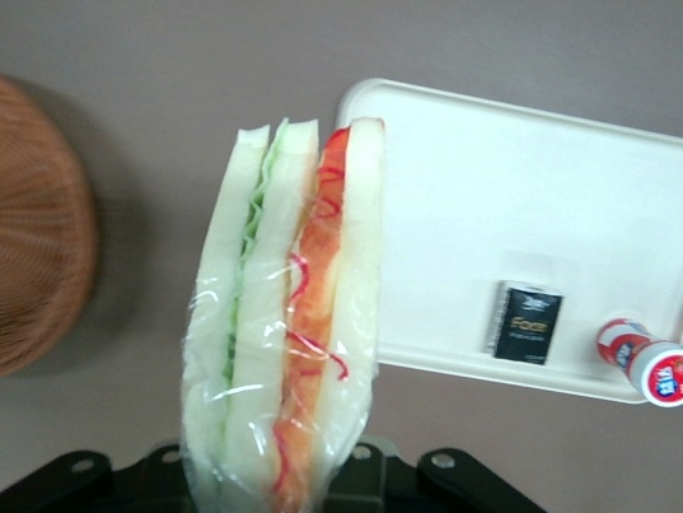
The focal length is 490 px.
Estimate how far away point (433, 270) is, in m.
0.483
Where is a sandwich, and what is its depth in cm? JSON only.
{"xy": [289, 346], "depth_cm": 10.6}
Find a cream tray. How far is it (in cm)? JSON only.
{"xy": [467, 194], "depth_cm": 46.7}
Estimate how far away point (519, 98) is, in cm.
45.0
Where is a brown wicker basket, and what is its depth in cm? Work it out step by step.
Position in the image: (4, 218)
Endpoints: (17, 87), (17, 368)
Span in pixels = 368 - 87 = 281 px
Real span ~ 24.8 cm
Depth = focal length * real span / span in pixels = 490 * 24.8 / 281 = 43.2 cm
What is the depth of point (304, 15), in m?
0.437
